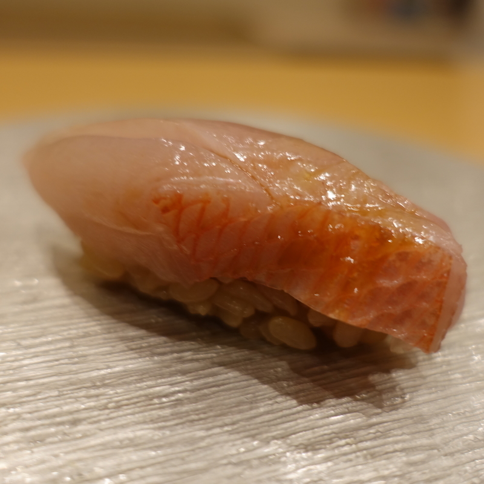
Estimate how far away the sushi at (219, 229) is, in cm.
9.3
